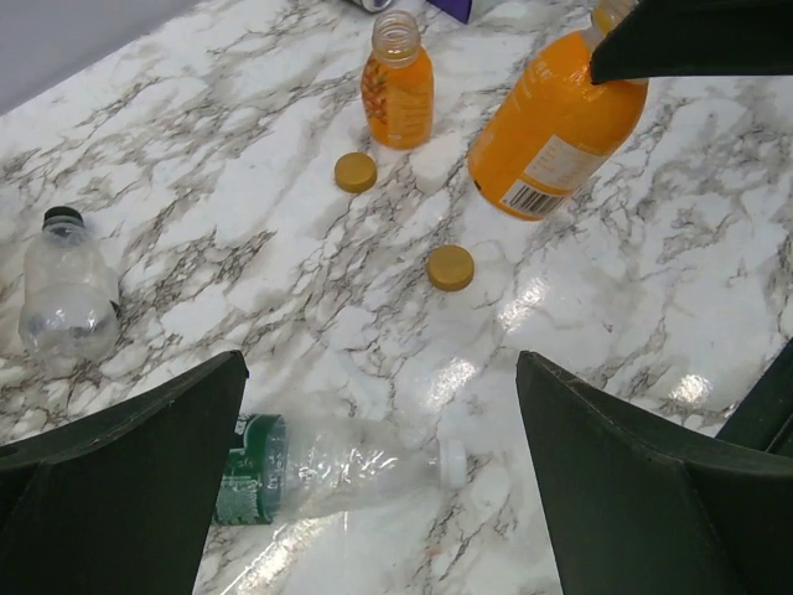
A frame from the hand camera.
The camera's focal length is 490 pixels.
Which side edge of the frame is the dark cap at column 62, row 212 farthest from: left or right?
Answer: Right.
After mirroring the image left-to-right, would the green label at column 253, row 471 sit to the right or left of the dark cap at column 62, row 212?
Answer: Left.
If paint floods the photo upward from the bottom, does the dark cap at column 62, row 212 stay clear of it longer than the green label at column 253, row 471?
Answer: Yes.
